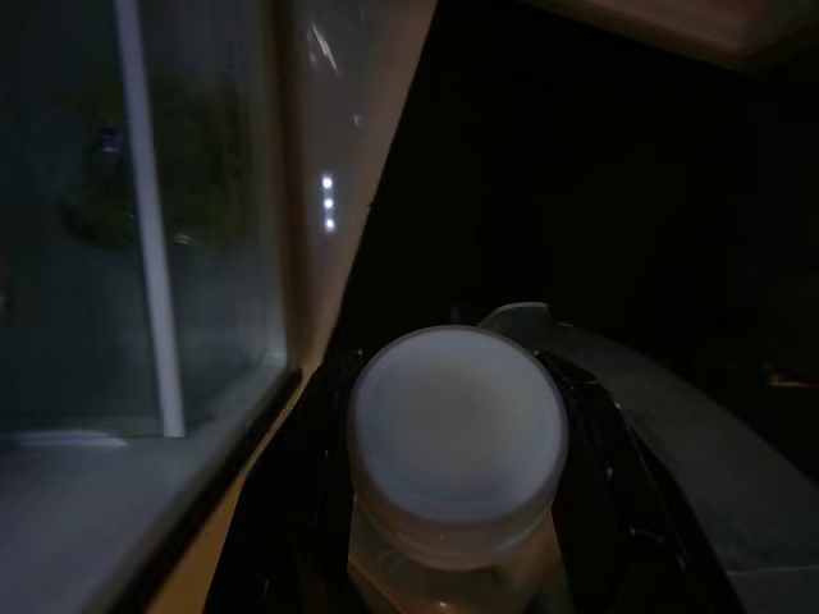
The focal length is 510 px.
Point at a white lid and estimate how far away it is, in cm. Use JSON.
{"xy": [458, 416], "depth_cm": 8.0}
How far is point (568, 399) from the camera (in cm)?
8.4
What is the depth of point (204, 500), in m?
0.297
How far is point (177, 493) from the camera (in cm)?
28.7
